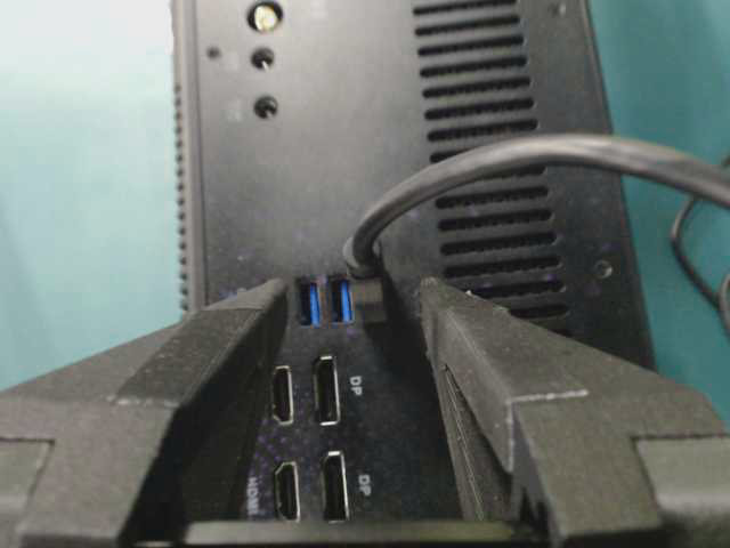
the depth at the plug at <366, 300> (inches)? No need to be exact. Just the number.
7
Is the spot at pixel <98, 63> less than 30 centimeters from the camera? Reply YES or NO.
NO.
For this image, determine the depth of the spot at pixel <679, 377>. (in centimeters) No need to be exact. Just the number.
36
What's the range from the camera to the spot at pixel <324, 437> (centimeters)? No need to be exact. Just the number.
19
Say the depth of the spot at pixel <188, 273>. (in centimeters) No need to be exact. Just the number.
20
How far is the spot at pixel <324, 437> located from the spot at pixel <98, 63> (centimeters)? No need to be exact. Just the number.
31
